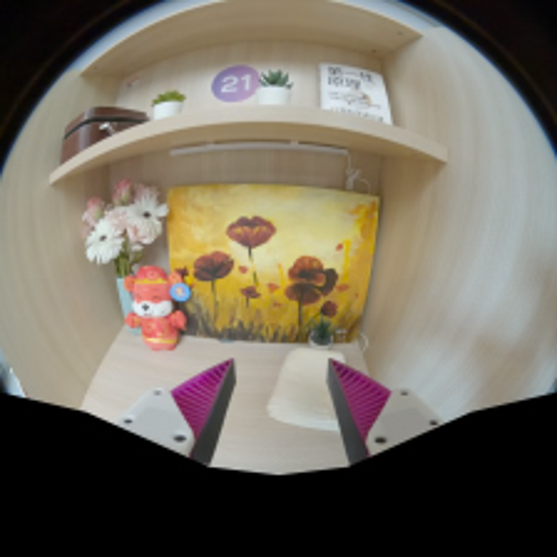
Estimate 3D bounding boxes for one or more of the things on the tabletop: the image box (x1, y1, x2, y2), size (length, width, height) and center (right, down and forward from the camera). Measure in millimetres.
1. cream plastic object: [266, 348, 346, 430]; [180, 140, 51]; [66, 235, 421] mm

